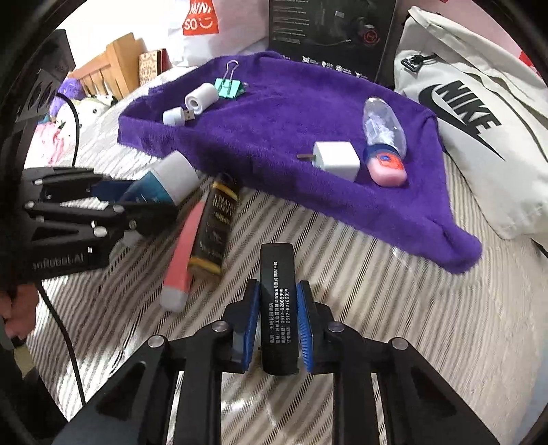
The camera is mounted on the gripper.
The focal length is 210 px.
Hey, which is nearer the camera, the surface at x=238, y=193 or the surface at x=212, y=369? the surface at x=212, y=369
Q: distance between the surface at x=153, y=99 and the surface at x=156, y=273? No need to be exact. ~209 millimetres
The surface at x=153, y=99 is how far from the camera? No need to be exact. Depth: 183 millimetres.
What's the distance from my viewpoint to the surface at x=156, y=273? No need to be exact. About 128 millimetres.
